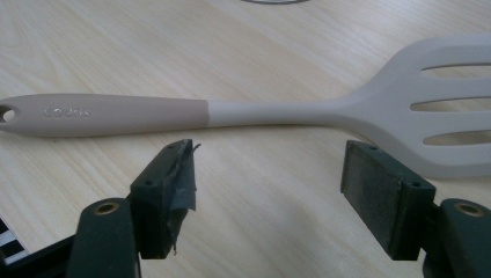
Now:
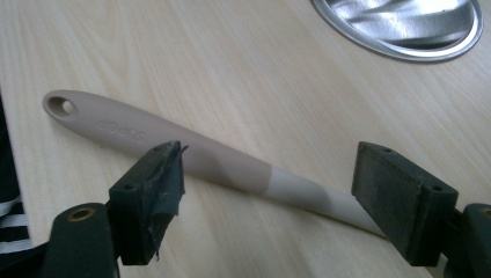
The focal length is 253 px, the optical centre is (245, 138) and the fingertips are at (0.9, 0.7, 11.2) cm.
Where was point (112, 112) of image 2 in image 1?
[53, 102]
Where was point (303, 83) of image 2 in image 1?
[216, 41]
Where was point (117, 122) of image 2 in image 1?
[60, 107]
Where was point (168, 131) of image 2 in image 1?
[109, 102]
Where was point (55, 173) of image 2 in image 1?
[17, 176]
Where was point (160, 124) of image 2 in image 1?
[97, 99]
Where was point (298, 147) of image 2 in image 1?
[228, 87]
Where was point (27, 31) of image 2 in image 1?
out of view
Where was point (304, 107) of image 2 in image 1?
[223, 58]
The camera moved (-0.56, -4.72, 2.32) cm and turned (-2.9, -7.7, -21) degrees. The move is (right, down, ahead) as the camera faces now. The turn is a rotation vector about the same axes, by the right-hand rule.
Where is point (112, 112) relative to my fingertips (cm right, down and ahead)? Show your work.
In image 1: (53, 102)
Lens distortion: small
Corrected for the turn = (53, 102) rotated by (2.9, 7.7, 21) degrees = (124, 36)
Shift in y = 36 - 112 = -76 px
Pixels from centre = 36 - 138 = -102 px
Depth = (focal length * move down - pixels from centre * move ahead) / shift = (253 * (-4.72) - (-102) * 2.32) / (-76) = (-1194.16 - (-236.64)) / (-76) = -957.52 / (-76) = 12.6 cm
Right of the camera = (x - centre x) * depth / focal length = (112 - 245) * 12.6 / 253 = -6.6 cm
Down from the camera = (y - centre y) * depth / focal length = (112 - 138) * 12.6 / 253 = -1.3 cm
Offset = (right, down, depth) - fingertips = (-6.6, -1.3, 12.6) - (0.9, 0.7, 11.2) = (-7.5, -2.0, 1.4) cm
Would closing now pinch that exact spot? no
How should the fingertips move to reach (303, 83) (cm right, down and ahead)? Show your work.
In image 1: (216, 41)
Lens distortion: small
Corrected for the turn = (216, 41) rotated by (2.9, 7.7, 21) degrees = (289, 28)
Shift in y = 28 - 83 = -55 px
Pixels from centre = 28 - 138 = -110 px
Depth = (focal length * move down - pixels from centre * move ahead) / shift = (253 * (-4.72) - (-110) * 2.32) / (-55) = (-1194.16 - (-255.2)) / (-55) = -938.96 / (-55) = 17.1 cm
Right of the camera = (x - centre x) * depth / focal length = (303 - 245) * 17.1 / 253 = 3.9 cm
Down from the camera = (y - centre y) * depth / focal length = (83 - 138) * 17.1 / 253 = -3.7 cm
Offset = (right, down, depth) - fingertips = (3.9, -3.7, 17.1) - (0.9, 0.7, 11.2) = (3.0, -4.4, 5.9) cm
Would closing now pinch that exact spot? no
